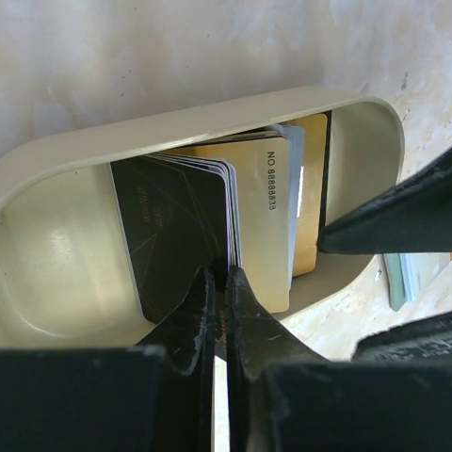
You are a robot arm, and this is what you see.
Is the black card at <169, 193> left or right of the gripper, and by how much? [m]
left 0.019
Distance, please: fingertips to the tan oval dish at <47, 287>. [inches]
2.9
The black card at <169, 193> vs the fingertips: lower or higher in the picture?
higher
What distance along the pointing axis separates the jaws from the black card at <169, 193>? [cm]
2.0
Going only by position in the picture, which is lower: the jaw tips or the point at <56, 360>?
the point at <56, 360>
